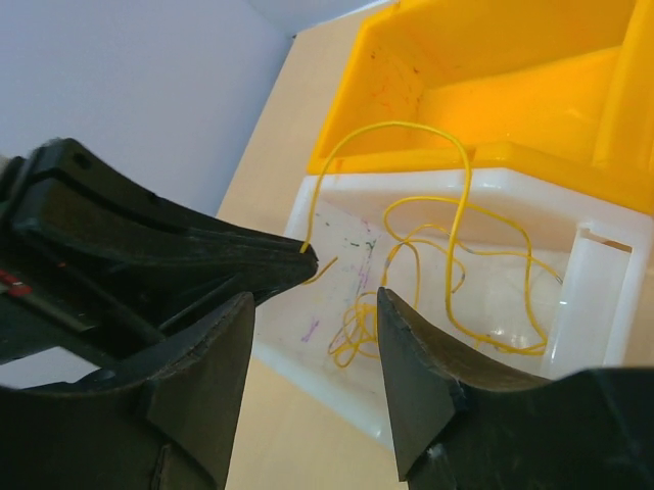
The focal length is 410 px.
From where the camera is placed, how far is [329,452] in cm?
27.9

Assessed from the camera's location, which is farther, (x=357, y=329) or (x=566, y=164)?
(x=357, y=329)

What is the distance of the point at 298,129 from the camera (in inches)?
18.61

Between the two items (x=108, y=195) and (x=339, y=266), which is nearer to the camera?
(x=108, y=195)

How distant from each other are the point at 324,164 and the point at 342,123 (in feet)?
0.126

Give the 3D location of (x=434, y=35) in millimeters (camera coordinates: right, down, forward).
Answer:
(68, -138, 259)

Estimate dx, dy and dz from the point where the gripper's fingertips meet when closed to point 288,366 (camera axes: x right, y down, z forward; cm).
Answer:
(-1.7, 4.6, 7.0)

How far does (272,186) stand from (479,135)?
266mm

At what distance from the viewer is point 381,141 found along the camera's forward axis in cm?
29.5

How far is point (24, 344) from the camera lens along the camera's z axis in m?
0.161

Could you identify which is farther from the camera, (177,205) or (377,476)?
(377,476)

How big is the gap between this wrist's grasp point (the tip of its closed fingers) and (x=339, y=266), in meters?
0.140

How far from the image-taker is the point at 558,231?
0.592ft

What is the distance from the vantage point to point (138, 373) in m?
0.075

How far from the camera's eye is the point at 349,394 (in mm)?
184

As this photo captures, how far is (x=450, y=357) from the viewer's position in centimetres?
8.4

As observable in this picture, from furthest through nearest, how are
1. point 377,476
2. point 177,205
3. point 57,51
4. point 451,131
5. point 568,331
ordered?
point 57,51 > point 451,131 > point 377,476 > point 177,205 > point 568,331

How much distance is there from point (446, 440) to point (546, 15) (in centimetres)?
24.0

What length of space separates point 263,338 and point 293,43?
46.7 centimetres

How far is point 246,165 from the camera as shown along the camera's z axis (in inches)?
21.68

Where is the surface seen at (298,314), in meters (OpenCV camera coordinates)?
(-0.021, 0.046, 0.278)

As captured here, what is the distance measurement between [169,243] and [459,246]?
17.1 cm

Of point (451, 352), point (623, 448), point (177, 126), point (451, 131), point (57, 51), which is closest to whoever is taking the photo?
point (623, 448)

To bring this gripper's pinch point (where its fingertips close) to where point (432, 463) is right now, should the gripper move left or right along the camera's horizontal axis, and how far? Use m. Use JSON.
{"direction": "right", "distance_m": 0.023}

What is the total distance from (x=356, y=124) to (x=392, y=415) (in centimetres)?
21.0

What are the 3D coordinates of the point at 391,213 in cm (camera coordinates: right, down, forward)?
(3.9, -2.1, 24.8)

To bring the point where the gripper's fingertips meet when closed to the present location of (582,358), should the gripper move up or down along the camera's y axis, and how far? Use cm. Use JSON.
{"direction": "down", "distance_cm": 2.5}
